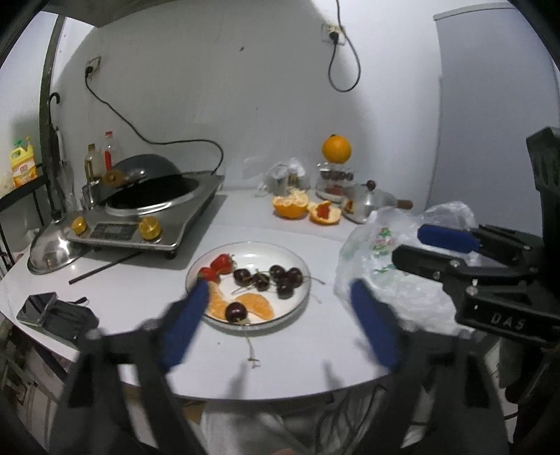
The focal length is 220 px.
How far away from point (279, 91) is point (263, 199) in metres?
0.390

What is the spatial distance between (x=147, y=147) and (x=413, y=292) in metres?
0.918

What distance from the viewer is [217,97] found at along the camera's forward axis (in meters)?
0.631

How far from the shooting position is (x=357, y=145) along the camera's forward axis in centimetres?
75.5

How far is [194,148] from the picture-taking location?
0.700 meters

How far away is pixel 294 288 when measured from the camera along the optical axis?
0.302 metres

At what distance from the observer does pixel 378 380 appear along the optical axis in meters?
0.184

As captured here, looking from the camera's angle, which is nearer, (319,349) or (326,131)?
(319,349)

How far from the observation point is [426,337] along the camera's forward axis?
0.203 ft

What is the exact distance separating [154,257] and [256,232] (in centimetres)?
23.9

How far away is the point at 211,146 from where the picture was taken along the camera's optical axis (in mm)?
705

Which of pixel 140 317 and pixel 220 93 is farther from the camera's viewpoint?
pixel 220 93

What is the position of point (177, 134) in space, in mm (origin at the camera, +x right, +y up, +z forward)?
(-368, 335, 668)

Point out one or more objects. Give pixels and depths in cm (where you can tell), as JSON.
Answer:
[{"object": "pot lid", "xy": [52, 252]}, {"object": "dark phone", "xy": [45, 308]}, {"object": "white plate", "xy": [297, 306], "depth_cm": 25.5}, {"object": "clear plastic bag", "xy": [388, 280]}, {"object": "wok", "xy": [153, 194], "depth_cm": 45.2}]

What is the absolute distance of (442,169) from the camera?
57.1 cm

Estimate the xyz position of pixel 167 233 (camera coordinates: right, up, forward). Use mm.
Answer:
(-190, -13, 334)

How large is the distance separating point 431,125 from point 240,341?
109.2 cm

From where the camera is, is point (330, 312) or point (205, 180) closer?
point (330, 312)
